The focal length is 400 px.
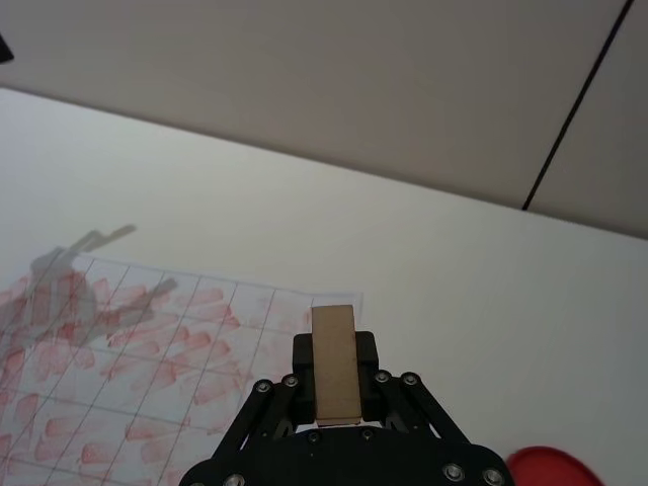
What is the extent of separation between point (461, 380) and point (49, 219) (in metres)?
0.38

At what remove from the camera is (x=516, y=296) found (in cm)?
32.7

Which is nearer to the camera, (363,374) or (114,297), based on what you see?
(363,374)

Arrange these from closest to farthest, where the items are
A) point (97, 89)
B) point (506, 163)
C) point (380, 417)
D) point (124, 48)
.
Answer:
1. point (380, 417)
2. point (506, 163)
3. point (124, 48)
4. point (97, 89)

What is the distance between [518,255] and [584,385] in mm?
116

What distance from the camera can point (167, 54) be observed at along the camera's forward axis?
41.5 centimetres

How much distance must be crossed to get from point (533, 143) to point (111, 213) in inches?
15.64

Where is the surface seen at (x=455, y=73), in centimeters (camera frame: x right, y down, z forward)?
(11.6, -15.3, 35.6)

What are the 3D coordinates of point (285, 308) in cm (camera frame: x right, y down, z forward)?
(-3.2, 5.1, 31.3)

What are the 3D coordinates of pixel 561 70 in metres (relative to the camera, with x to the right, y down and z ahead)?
(0.196, -0.144, 0.328)

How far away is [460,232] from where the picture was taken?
14.46 inches

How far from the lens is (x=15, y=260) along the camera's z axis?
33.0 centimetres

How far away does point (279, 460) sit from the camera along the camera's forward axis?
0.10m

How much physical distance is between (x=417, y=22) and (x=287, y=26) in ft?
0.40

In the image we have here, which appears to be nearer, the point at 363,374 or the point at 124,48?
the point at 363,374

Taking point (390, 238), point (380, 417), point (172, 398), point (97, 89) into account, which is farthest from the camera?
point (97, 89)

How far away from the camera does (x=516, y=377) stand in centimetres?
28.5

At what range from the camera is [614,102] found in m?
0.33

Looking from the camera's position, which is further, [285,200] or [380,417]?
[285,200]

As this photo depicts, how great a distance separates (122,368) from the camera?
10.95 inches

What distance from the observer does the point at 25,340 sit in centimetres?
28.9

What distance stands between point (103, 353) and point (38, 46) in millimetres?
378

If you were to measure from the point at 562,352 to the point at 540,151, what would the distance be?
0.19 m
